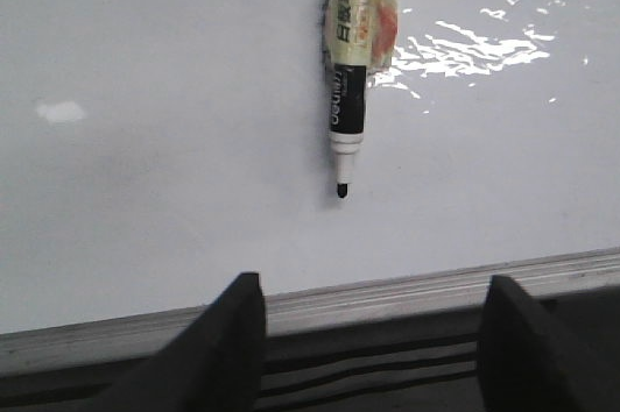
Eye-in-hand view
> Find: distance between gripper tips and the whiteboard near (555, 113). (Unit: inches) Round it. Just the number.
7
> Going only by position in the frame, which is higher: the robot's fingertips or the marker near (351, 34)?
the marker near (351, 34)
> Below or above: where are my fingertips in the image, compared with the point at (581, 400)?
above
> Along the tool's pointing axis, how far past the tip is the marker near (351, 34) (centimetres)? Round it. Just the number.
12
